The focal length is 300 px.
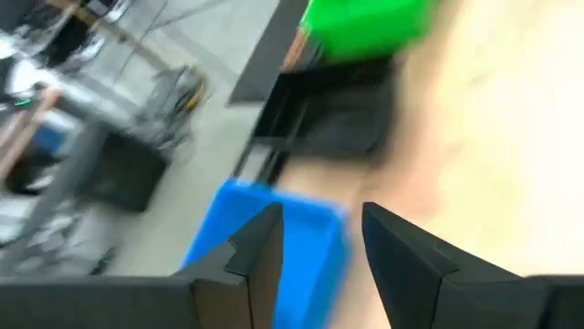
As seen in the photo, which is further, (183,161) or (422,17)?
(183,161)

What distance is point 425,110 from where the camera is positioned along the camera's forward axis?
30.1 cm

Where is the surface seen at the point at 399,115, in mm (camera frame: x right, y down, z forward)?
(112, -56, 316)

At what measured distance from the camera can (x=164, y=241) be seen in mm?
1862

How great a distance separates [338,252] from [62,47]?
2652 mm

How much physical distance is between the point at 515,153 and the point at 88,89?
2911 millimetres

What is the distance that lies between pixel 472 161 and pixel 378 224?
212 millimetres

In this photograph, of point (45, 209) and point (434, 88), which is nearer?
point (434, 88)

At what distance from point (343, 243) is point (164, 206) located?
202.9 centimetres

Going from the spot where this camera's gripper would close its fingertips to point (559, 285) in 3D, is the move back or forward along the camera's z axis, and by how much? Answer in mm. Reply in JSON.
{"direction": "back", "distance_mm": 75}

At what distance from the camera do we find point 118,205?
2054mm

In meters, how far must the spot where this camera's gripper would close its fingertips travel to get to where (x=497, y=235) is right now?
0.184

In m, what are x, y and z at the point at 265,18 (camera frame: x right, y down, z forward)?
(-0.232, -1.209, 2.394)

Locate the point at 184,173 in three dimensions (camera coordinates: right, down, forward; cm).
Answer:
(-77.4, 4.0, 208.1)

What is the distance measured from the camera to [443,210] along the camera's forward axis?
0.820 ft

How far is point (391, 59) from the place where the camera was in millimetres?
293

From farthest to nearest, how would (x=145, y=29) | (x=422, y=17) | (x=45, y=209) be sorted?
1. (x=145, y=29)
2. (x=45, y=209)
3. (x=422, y=17)

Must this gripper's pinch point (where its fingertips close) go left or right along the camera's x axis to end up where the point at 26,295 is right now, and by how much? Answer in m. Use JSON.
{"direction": "left", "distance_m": 0.042}

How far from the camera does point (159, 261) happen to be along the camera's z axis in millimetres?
1809

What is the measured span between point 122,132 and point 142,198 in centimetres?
49.5

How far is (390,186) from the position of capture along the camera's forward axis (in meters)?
0.286

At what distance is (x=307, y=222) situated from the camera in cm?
31.5

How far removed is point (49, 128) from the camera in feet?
7.943

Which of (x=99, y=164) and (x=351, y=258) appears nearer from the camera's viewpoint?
(x=351, y=258)

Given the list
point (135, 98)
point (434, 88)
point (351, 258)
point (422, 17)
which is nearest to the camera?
point (351, 258)

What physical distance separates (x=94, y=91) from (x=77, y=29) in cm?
49.0

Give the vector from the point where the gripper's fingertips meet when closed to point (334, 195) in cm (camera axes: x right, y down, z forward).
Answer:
(3.3, 1.1, 20.9)
